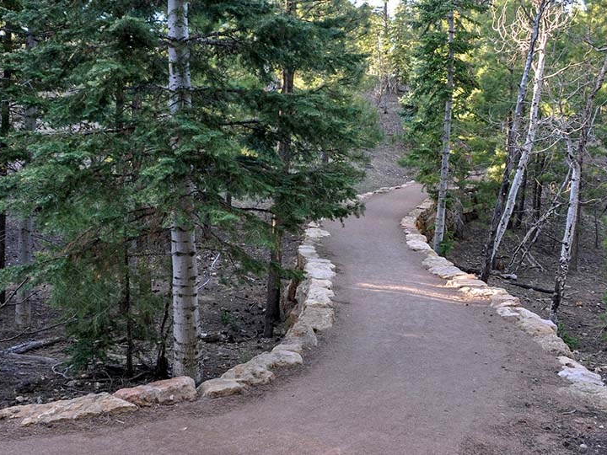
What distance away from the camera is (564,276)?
1180 centimetres

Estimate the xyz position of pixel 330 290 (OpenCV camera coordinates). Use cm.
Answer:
(51, 122, 1063)

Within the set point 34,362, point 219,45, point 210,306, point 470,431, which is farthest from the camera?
point 210,306

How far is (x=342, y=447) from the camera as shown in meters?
5.03

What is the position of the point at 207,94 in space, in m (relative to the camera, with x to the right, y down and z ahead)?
(-1.19, -1.65, 6.81)

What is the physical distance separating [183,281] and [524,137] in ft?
39.8

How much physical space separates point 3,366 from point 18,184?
420 centimetres

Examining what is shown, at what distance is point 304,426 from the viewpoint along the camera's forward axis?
17.9 ft

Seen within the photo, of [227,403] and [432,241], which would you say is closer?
[227,403]

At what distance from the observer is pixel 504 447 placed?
518 centimetres

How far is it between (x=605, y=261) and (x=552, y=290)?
6.02 meters

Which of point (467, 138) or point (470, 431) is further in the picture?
point (467, 138)

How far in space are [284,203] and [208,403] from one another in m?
2.48

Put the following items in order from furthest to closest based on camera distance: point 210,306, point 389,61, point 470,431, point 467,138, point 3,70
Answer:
point 389,61
point 467,138
point 210,306
point 3,70
point 470,431

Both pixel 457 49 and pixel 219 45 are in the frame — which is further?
pixel 457 49

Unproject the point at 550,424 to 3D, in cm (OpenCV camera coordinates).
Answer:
(256, 204, 572)

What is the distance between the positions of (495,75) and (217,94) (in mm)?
13913

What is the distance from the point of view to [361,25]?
41.6 ft

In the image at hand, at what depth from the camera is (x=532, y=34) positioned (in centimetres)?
1235

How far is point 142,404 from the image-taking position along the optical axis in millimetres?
5668

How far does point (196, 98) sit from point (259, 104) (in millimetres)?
812

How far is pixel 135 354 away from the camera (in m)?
7.95

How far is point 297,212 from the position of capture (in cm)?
657
